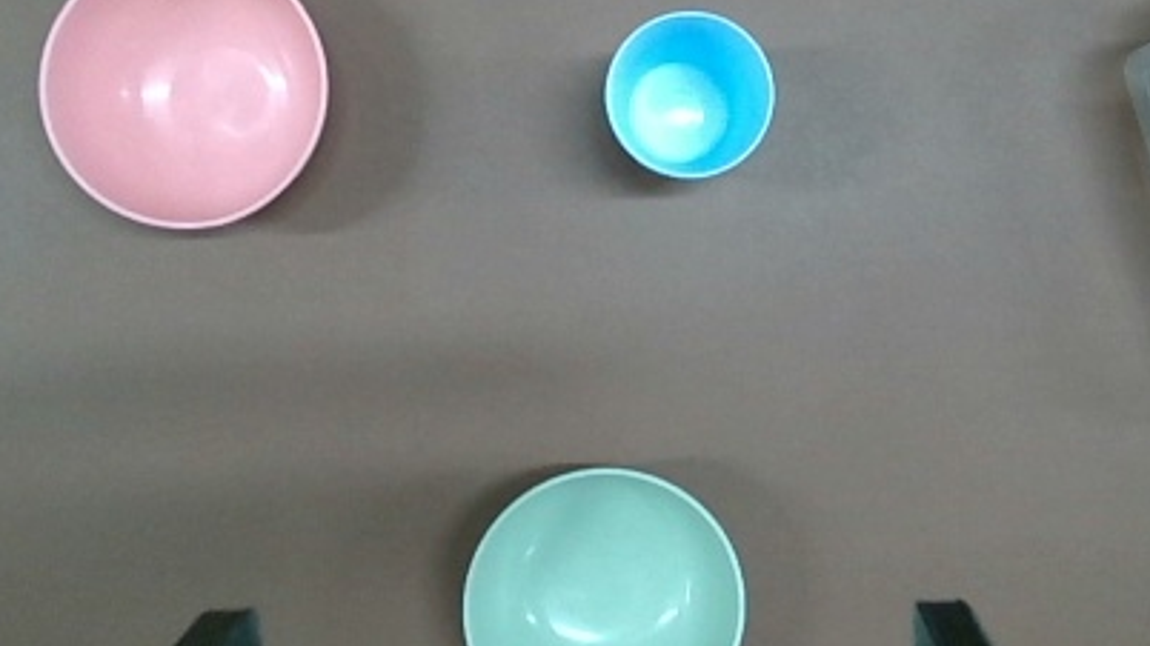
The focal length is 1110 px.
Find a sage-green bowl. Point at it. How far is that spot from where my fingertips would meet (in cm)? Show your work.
Where the fingertips would meet: at (592, 618), depth: about 16.4 cm
Sage-green bowl: at (605, 607), depth: about 57.2 cm
Forward = object depth - fingertip depth = 57.2 - 16.4 = 40.8 cm
Right of the fingertips: about -2.0 cm
Down from the fingertips: about 14.3 cm
Straight-line distance = sqrt(forward^2 + right^2 + down^2) = sqrt(40.8^2 + (-2.0)^2 + 14.3^2) = 43.3 cm
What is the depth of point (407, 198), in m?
0.576
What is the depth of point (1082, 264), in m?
0.592
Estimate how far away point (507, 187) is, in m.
0.579
